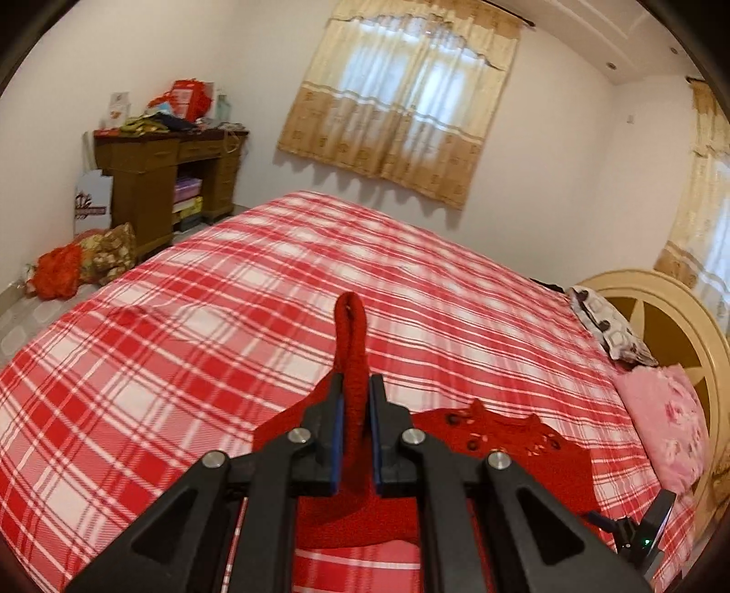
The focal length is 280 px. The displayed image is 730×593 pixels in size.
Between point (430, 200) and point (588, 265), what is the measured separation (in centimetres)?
132.3

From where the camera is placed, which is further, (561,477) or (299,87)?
(299,87)

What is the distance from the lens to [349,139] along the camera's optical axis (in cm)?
178.0

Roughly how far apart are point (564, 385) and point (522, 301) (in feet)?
1.595

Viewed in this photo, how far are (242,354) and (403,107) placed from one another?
2017mm

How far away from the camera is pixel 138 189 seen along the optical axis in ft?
3.448

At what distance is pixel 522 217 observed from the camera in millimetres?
1898

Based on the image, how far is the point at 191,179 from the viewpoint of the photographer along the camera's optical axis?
1554 millimetres

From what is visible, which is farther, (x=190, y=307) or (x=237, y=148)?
(x=237, y=148)

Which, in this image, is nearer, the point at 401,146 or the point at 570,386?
the point at 570,386

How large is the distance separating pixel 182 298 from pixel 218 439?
0.839ft

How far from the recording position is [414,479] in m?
0.062

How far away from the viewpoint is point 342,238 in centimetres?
84.7

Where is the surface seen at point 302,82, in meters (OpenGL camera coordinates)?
(-0.422, 1.742, -1.566)

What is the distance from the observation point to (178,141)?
1.146 meters

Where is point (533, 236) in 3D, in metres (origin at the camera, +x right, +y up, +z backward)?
(1.476, 0.632, -1.949)

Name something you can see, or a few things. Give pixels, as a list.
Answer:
- cream headboard (657, 310)

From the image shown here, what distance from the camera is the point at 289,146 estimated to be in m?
1.849
